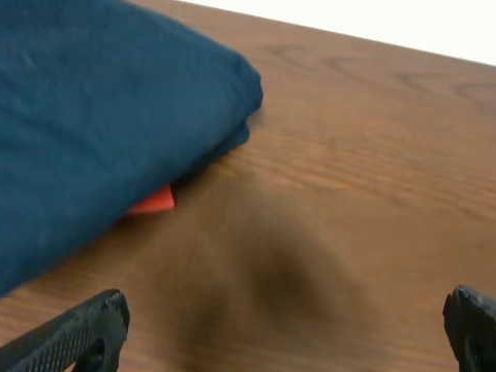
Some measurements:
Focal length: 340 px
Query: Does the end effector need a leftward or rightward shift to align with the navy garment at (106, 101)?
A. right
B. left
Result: B. left
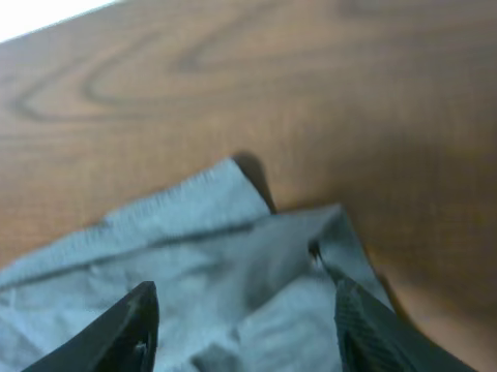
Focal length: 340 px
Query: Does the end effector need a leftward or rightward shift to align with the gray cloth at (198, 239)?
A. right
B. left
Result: B. left
